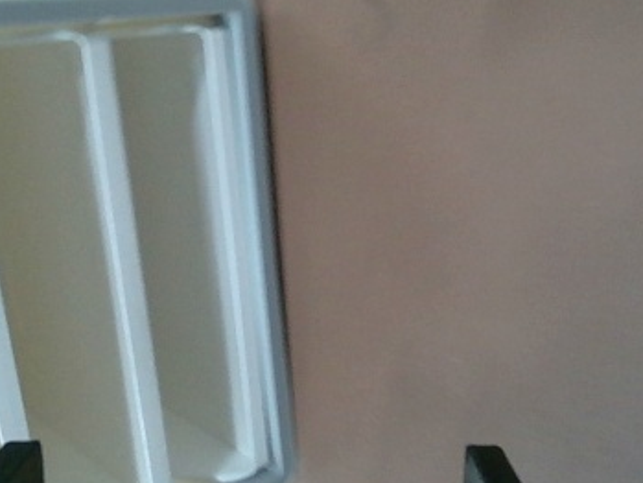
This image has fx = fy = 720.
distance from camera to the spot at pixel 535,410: 12 inches.
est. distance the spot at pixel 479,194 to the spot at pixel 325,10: 4 inches.
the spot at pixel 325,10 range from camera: 13 inches.
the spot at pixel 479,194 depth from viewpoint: 12 inches.
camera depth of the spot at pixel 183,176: 15 inches.
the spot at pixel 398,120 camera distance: 12 inches.
